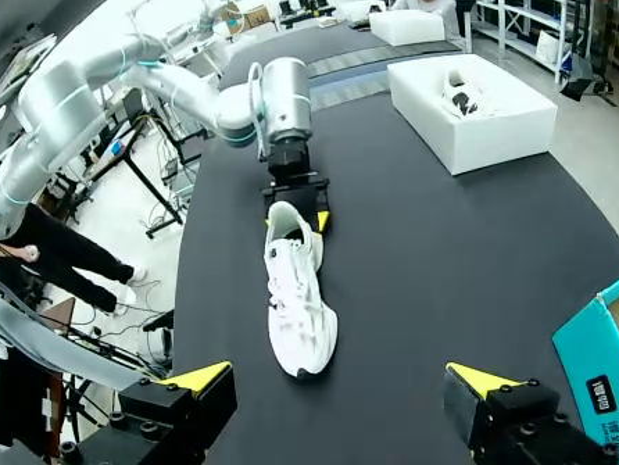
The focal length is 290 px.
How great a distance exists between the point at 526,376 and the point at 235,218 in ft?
2.27

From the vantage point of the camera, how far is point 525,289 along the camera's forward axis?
1.259ft

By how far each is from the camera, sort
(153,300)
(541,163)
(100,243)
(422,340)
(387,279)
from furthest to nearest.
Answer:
(100,243), (153,300), (541,163), (387,279), (422,340)

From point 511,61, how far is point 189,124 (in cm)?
368.0

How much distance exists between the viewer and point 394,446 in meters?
0.31

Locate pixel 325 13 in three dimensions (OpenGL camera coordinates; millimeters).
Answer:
(101, 2572, -2694)

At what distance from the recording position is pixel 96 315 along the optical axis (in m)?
1.90

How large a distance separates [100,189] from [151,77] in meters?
4.02

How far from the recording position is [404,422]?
331mm

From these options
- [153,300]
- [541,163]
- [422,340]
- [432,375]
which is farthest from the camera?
[153,300]

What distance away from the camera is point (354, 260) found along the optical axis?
527 mm

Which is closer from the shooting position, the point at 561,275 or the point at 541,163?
the point at 561,275

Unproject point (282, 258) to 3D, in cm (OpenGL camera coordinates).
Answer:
(-4.2, -4.0, -44.5)

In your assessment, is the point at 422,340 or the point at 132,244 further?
the point at 132,244

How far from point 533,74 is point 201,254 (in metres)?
3.76

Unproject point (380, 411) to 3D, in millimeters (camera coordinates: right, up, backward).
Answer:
(98, -256, -353)

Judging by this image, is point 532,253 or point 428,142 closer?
point 532,253

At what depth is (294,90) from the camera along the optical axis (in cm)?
56.7

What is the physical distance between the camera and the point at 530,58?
253.0 cm

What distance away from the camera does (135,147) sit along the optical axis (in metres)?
3.95

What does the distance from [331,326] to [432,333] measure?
0.522 feet

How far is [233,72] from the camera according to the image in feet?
5.51

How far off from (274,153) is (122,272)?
188.6 centimetres
